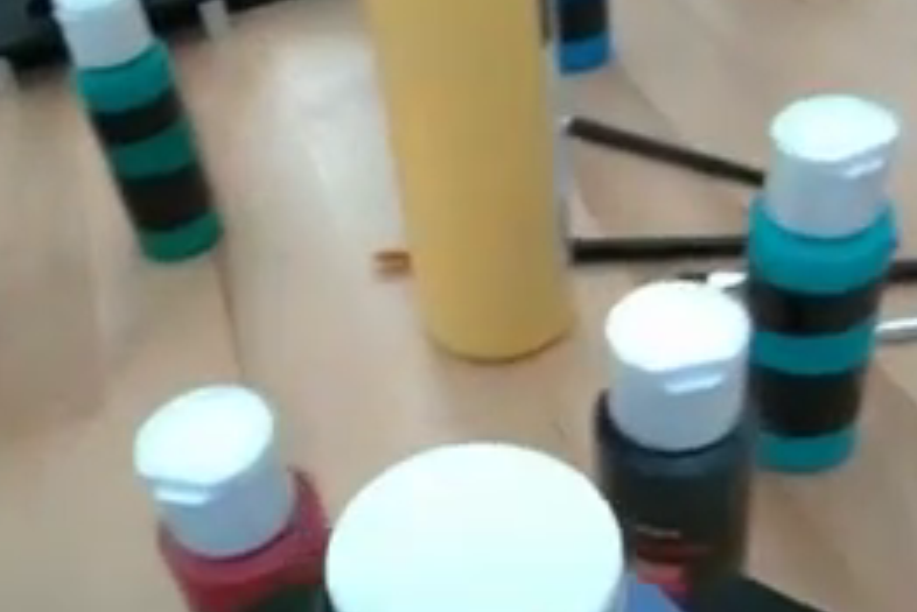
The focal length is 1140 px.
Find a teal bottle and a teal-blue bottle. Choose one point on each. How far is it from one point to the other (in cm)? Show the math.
Teal bottle: at (120, 64), depth ≈ 37.3 cm
Teal-blue bottle: at (820, 215), depth ≈ 25.7 cm
Difference across the image ≈ 20.4 cm
Depth difference = 37.3 - 25.7 = 11.6 cm
Distance = √(difference across the image² + depth difference²) = √(20.4² + 11.6²) = 23.5 cm
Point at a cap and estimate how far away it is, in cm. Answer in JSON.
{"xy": [477, 536], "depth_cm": 10.4}
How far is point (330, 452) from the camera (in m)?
0.345
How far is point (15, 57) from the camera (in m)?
0.546
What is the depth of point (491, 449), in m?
0.111
